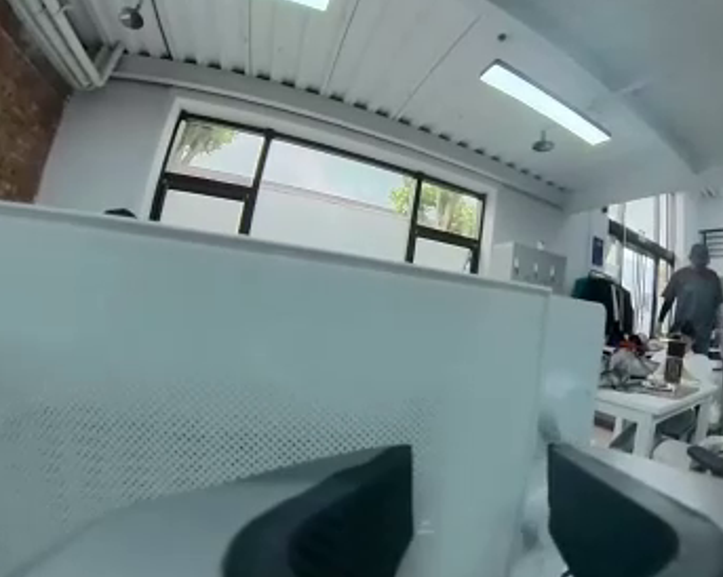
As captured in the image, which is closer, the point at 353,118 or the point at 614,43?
the point at 614,43

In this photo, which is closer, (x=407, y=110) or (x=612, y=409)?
(x=612, y=409)

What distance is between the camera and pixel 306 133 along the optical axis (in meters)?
3.236

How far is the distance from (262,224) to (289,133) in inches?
38.22

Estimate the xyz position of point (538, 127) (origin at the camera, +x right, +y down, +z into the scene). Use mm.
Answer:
(1624, -1640, 2583)

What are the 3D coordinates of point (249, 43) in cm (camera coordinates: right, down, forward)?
(-104.5, -195.5, 235.1)

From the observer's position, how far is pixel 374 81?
8.510 ft

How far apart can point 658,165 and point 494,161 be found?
77.78 inches

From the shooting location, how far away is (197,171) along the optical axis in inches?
121.23

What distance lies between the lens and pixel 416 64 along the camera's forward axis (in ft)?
7.359

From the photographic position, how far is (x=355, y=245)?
346.1 centimetres

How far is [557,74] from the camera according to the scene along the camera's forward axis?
1844mm

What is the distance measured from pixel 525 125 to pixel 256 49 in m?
2.533

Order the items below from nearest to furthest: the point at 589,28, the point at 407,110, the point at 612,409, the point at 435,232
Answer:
the point at 612,409 < the point at 589,28 < the point at 407,110 < the point at 435,232

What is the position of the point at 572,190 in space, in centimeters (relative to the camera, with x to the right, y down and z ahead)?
(278.1, -141.1, 357.3)

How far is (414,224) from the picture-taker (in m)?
3.585

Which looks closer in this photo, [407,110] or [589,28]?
[589,28]

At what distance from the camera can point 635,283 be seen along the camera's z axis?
362.2cm

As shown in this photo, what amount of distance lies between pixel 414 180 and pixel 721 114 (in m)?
3.212

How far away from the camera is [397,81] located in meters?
2.513

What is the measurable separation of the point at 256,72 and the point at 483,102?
6.914 ft

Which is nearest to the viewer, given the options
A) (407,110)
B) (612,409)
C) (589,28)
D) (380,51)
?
(612,409)

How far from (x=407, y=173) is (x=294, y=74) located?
1.599 m
